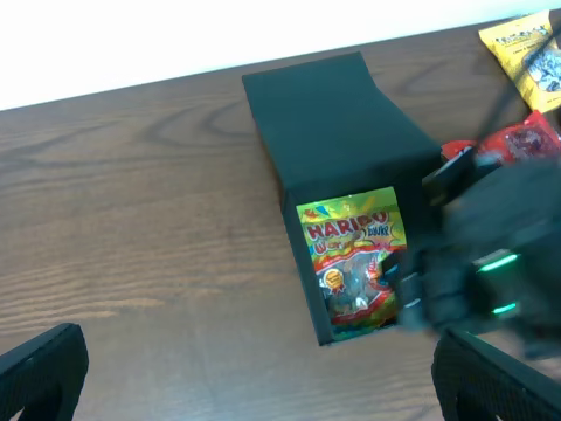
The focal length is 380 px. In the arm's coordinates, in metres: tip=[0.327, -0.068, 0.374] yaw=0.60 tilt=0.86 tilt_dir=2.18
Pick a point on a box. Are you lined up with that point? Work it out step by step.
Box: at (348, 147)
Where the gripper would land if it went straight down: (256, 367)
Error right in the picture ≈ 0.116 m
Error up in the picture ≈ 0.260 m
Picture right, in the arm's axes = (cos(yaw), sin(yaw)) = (cos(0.60), sin(0.60)) = (0.825, 0.565)
Picture up, in the arm's axes = (-sin(yaw), cos(yaw)) = (-0.565, 0.825)
Move = error right * picture right + error up * picture up = 0.116 * (0.825, 0.565) + 0.260 * (-0.565, 0.825) = (-0.051, 0.280) m
New position = tip + move = (0.327, -0.068) + (-0.051, 0.280) = (0.276, 0.212) m
Length of the move = sqrt((-0.051)^2 + 0.280^2) = 0.285 m
Lined up (within 0.02 m)? 0.285 >= 0.02, so no
